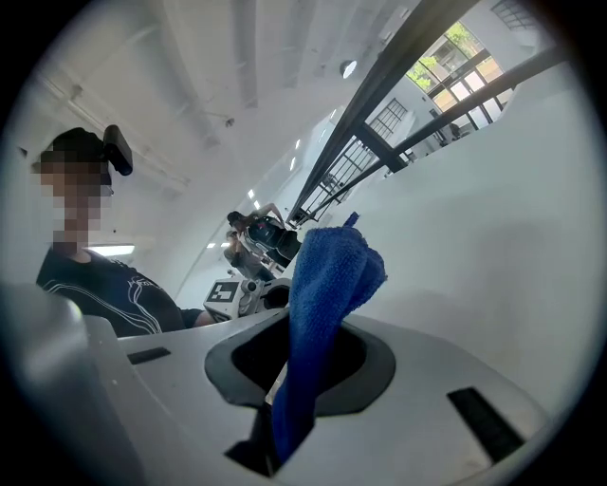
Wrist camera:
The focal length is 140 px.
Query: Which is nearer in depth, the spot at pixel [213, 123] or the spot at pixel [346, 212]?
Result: the spot at pixel [346, 212]
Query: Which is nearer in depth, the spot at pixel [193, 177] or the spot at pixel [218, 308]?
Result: the spot at pixel [218, 308]
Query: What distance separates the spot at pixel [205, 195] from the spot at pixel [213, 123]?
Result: 1.73 meters
